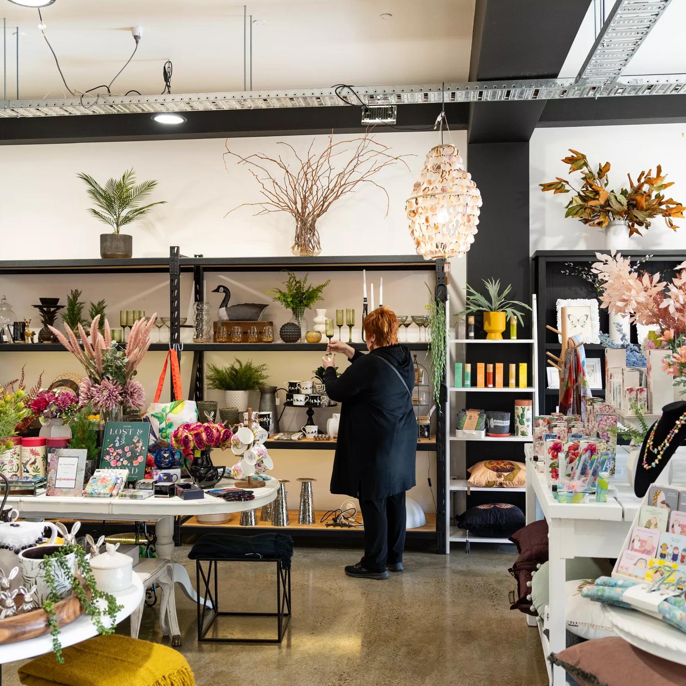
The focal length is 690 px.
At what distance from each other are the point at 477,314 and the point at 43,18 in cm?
343

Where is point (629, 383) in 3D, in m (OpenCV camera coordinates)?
(1.06, 0.15, 2.54)

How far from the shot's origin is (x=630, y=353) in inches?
104

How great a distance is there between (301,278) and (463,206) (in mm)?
2322

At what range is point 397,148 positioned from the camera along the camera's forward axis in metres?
5.38

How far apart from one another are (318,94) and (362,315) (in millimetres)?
1869

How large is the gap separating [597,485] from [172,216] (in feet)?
13.8

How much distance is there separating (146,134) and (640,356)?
423 cm

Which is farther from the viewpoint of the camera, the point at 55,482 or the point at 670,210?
the point at 670,210

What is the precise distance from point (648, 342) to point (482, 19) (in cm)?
181

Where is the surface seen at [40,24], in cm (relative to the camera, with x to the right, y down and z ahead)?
(-178, -187, 405)

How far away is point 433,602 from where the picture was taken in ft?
12.8

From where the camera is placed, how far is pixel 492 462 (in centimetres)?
496

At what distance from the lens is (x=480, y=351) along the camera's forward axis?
5238 mm

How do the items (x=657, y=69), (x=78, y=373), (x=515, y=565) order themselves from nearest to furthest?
(x=515, y=565) → (x=657, y=69) → (x=78, y=373)

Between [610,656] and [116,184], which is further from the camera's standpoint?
[116,184]

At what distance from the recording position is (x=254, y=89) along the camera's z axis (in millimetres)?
5141

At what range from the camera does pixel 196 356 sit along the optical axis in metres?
5.35

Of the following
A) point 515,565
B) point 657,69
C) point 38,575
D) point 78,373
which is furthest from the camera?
point 78,373

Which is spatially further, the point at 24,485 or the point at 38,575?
the point at 24,485

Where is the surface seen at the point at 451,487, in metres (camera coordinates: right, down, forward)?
(0.76, 1.02, 4.85)

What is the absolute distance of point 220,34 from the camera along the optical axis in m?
4.18

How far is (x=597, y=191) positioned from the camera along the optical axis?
4969 millimetres
